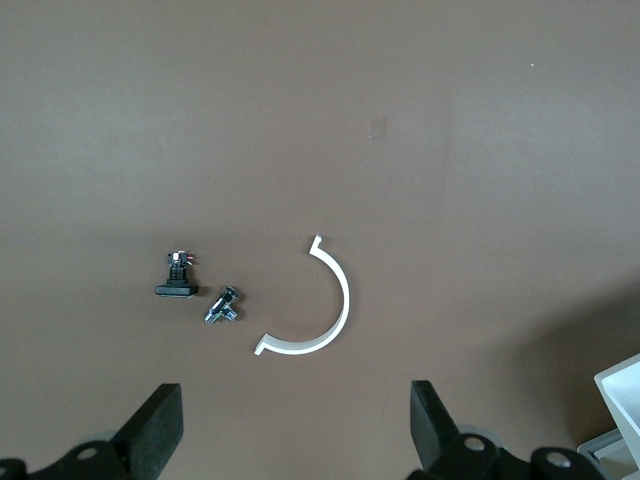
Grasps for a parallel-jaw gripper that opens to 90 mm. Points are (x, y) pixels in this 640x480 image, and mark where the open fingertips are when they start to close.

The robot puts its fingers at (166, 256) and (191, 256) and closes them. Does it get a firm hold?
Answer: Yes

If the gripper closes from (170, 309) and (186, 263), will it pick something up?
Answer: No

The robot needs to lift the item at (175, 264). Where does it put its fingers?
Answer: [[159, 273], [199, 273]]

